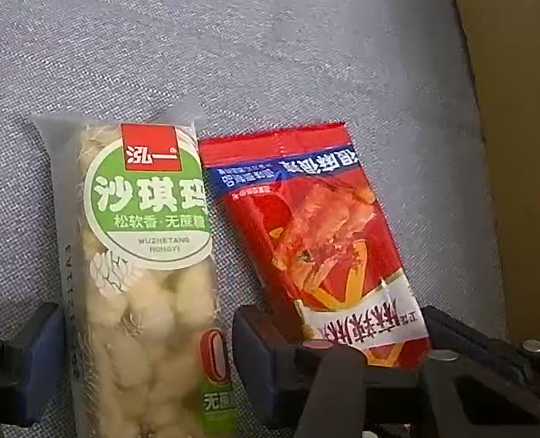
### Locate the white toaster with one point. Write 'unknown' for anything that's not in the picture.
unknown

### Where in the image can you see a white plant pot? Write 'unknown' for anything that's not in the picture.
unknown

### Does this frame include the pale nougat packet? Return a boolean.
true

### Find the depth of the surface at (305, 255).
6.5 inches

